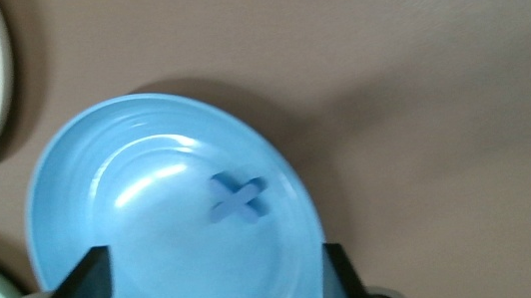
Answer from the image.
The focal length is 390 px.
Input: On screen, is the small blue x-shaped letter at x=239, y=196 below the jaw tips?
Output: no
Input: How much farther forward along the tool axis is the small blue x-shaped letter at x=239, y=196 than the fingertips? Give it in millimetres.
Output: 69
